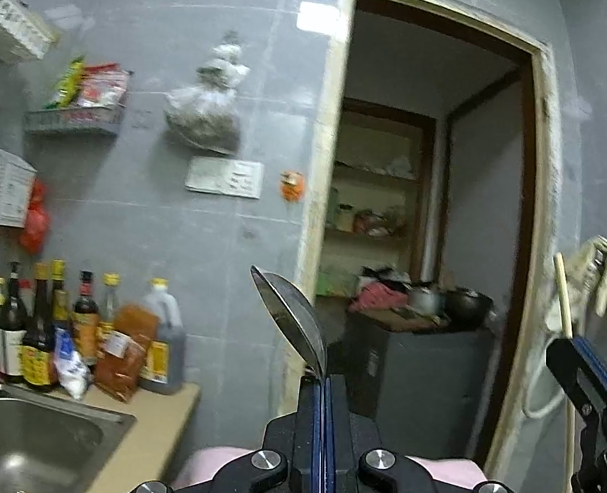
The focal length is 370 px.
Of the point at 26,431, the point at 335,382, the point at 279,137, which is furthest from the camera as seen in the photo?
the point at 279,137

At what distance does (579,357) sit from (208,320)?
0.81 metres

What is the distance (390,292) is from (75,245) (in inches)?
63.04

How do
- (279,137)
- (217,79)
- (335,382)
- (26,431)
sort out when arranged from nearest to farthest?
(335,382) → (26,431) → (217,79) → (279,137)

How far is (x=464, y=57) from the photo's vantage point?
61.79 inches

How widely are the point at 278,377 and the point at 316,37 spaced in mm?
894

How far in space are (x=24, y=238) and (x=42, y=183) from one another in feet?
0.58

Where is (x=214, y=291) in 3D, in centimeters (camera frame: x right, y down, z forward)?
(-21.0, 10.3, 84.0)

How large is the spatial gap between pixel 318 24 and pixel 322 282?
1.45 metres

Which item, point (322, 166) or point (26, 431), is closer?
point (26, 431)

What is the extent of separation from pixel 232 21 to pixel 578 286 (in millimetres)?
1189

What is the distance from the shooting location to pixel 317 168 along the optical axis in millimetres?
879

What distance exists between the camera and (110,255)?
81.5 centimetres

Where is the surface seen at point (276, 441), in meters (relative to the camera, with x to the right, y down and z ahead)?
(-0.007, 0.051, 0.087)

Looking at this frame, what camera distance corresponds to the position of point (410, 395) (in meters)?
1.26

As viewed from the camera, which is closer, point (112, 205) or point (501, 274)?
point (112, 205)

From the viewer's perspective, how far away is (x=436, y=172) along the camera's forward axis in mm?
2127

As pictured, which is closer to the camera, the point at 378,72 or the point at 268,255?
the point at 268,255

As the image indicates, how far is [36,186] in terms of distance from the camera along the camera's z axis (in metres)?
0.72

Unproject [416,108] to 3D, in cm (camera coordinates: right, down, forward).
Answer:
(71.3, -90.4, 217.4)

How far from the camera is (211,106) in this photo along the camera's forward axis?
29.95 inches

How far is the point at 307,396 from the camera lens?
0.10 metres

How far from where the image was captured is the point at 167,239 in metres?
0.83
